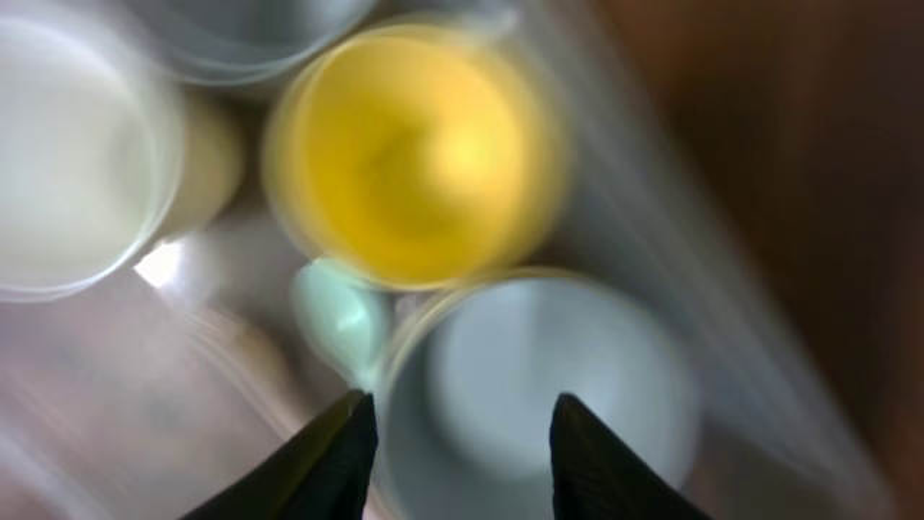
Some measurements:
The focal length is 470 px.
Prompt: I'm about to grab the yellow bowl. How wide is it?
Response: 7cm

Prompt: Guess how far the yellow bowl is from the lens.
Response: 15cm

